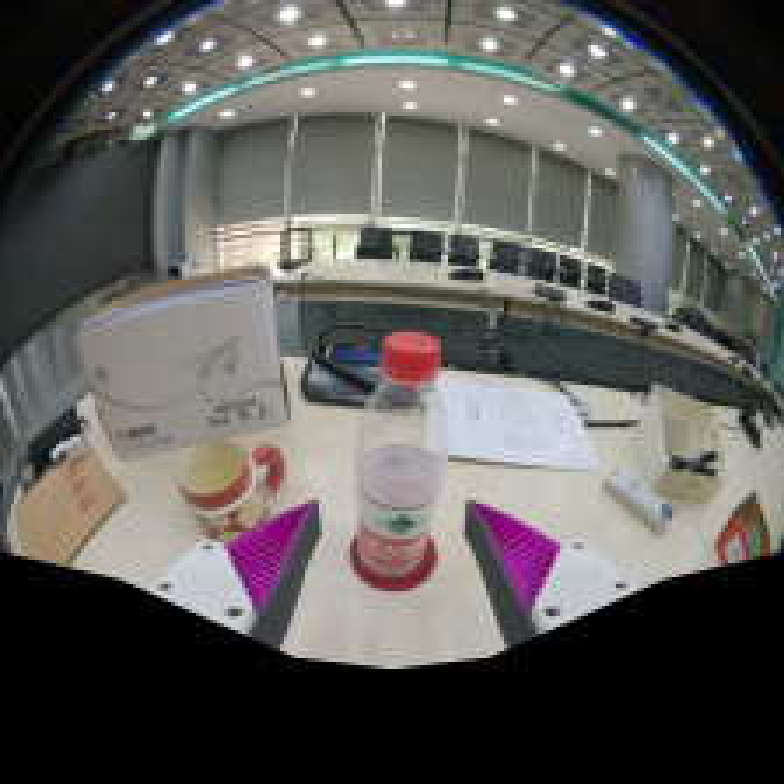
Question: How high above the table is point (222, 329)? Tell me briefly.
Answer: It's 6.9 inches up.

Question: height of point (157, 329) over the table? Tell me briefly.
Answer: It's 7.6 inches up.

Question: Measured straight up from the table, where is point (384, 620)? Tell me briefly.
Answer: Its height is 0.0 inches.

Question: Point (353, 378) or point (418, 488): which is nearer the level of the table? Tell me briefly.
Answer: It's point (353, 378).

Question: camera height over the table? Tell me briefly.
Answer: It's 11.4 inches up.

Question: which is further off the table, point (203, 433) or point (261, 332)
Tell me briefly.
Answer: It's point (261, 332).

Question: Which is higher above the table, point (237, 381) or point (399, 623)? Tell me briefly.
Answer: Point (237, 381) is higher.

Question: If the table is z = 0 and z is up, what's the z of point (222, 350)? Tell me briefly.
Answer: Its height is 5.7 inches.

